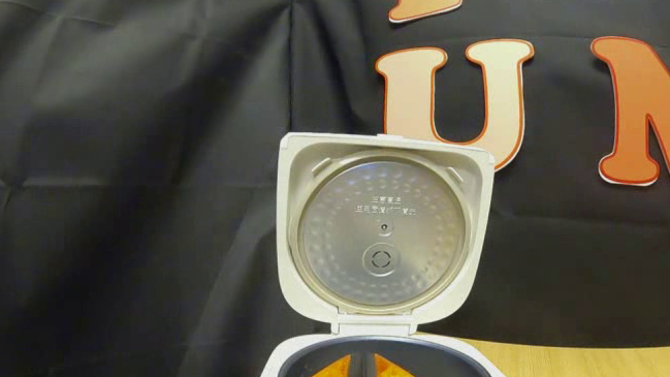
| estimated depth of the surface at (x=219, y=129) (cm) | 75.4 |
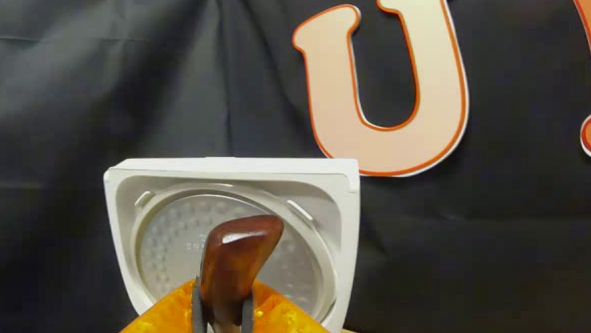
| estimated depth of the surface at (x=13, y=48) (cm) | 52.1 |
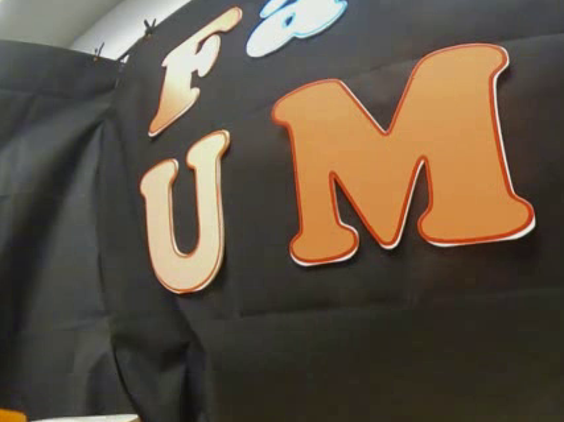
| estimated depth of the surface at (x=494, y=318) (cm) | 46.9 |
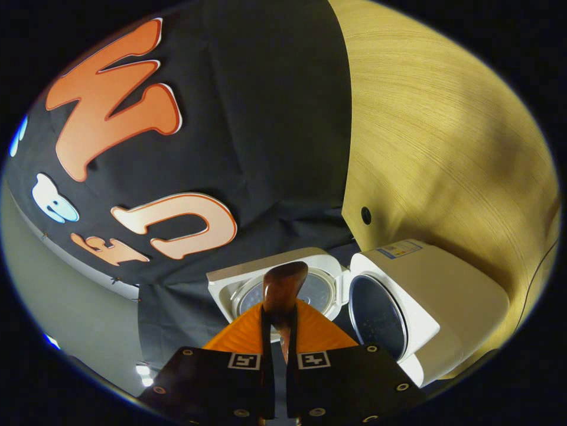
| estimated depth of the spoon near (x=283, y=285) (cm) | 10.3 |
